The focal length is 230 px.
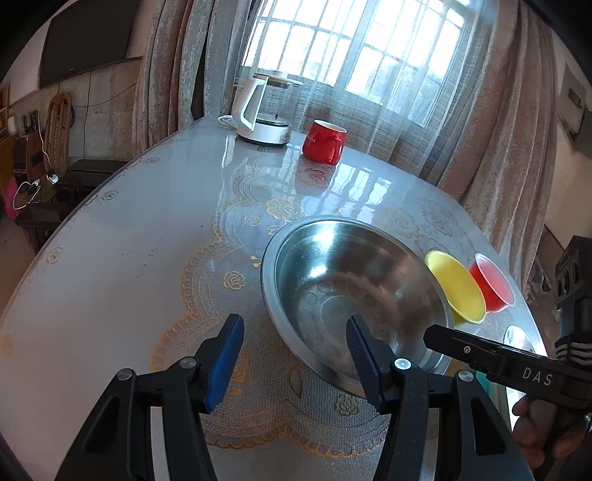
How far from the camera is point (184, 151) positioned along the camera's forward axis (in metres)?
0.363

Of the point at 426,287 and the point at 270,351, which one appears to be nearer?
the point at 270,351

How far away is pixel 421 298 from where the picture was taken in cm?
19.7

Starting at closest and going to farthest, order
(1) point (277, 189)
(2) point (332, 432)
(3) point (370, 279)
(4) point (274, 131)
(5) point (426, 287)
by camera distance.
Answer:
(2) point (332, 432), (5) point (426, 287), (3) point (370, 279), (1) point (277, 189), (4) point (274, 131)

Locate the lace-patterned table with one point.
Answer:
[110,259]

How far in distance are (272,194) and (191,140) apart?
0.870 ft

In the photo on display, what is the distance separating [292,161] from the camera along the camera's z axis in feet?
1.448

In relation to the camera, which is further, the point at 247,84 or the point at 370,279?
the point at 247,84

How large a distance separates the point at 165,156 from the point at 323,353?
40.2 cm

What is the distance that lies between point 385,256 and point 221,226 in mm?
181

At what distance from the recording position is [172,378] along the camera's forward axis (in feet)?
0.206

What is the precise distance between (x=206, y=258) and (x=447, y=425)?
0.722 ft

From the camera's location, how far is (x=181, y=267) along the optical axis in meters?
0.193

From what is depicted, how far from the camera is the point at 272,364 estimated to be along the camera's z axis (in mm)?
156

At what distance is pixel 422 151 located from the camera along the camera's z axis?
87.2cm

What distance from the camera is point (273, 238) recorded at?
0.172 metres

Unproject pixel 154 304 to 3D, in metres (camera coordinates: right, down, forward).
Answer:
(-0.115, 0.038, 0.159)

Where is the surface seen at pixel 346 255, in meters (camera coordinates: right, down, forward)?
(0.051, -0.003, 0.221)
